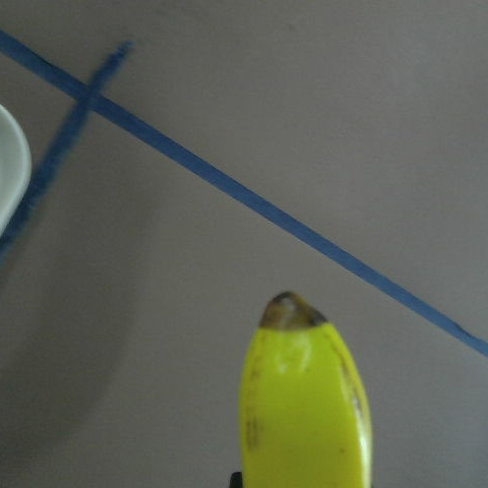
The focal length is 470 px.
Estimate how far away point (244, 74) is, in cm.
29.0
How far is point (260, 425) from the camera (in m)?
0.12
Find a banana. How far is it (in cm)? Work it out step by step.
Location: (305, 434)
Edge pixels: (240, 389), (363, 389)
Size in the image = 363 - 240 = 123 px
True size ≈ 3.4 cm
Distance from the camera = focal length × true size / size in the image = 470 × 3.4 / 123 = 13.0 cm
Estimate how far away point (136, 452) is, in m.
0.27
